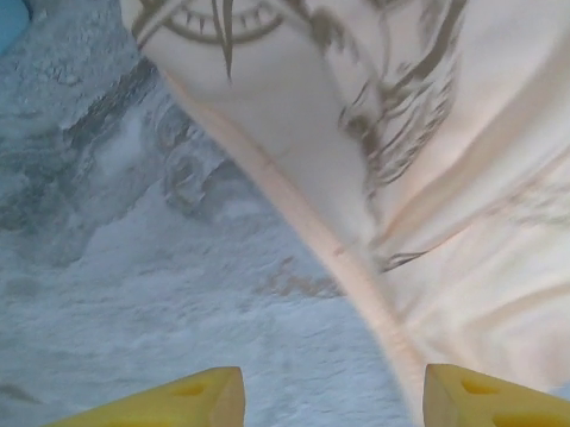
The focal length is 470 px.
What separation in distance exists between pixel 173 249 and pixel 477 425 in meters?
0.19

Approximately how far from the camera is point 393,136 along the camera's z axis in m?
0.18

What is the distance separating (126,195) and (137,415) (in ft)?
0.56

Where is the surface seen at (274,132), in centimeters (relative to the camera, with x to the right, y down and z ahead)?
(-0.4, -3.4, 19.6)

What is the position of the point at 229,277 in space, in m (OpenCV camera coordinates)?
(-0.026, 0.030, 0.223)

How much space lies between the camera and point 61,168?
0.24 m

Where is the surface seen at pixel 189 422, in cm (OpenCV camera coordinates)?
(-1.4, 3.1, 6.9)

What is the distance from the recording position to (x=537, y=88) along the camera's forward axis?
0.15 meters

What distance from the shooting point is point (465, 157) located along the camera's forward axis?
172mm

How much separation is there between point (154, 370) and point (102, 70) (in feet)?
0.51

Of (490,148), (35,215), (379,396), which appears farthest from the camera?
(35,215)

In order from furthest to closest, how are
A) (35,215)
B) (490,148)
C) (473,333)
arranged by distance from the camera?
1. (35,215)
2. (473,333)
3. (490,148)

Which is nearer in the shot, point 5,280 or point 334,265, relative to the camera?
point 334,265

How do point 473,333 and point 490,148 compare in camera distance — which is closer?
point 490,148

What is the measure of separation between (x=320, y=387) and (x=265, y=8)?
169 millimetres

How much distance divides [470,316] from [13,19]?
9.30 inches

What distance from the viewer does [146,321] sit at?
0.25 m

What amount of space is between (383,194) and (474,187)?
0.04m

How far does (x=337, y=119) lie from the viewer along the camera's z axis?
0.607ft

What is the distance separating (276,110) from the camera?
7.60 inches

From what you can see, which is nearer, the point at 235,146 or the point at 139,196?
the point at 235,146

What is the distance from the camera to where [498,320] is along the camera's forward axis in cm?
18.3

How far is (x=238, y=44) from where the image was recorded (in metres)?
0.19
